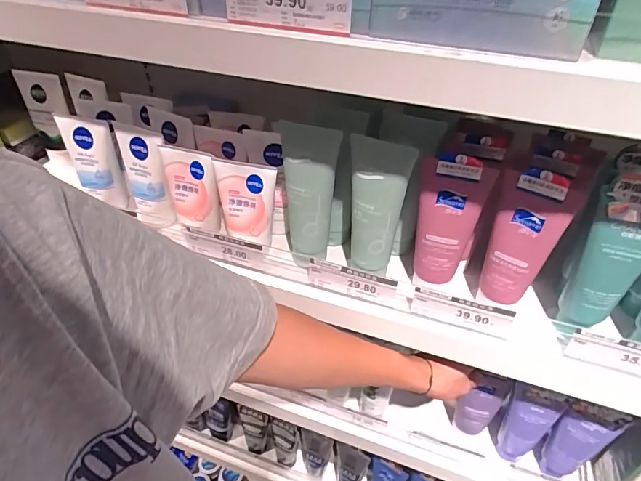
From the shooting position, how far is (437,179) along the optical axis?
0.426m

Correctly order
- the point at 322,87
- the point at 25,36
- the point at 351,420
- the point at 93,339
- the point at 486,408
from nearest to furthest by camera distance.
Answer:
the point at 93,339
the point at 322,87
the point at 25,36
the point at 486,408
the point at 351,420

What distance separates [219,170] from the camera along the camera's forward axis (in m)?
0.490

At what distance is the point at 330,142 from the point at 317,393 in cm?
38.9

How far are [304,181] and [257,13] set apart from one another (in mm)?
165

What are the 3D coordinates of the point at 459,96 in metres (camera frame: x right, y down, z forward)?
(0.094, -0.097, 0.299)

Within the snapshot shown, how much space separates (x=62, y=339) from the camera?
0.190 m

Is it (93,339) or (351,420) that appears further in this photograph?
(351,420)

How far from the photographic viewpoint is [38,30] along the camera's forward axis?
1.301 ft

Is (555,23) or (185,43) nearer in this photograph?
(555,23)

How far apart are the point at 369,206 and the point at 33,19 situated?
349mm

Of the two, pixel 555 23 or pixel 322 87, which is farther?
pixel 322 87

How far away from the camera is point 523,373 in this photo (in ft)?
1.499

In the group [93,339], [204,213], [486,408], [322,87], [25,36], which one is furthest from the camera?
[486,408]

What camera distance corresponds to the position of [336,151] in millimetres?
433

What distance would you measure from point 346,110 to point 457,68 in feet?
0.586

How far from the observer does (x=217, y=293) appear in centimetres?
30.7

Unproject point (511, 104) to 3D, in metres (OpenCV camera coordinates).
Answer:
(0.125, -0.089, 0.290)

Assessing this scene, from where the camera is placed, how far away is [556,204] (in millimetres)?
390

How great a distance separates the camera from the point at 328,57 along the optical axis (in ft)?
1.036

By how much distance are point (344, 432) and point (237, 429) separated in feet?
1.210

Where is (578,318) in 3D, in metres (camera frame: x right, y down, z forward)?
(0.254, 0.077, 0.437)

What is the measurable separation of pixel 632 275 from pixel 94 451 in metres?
0.433
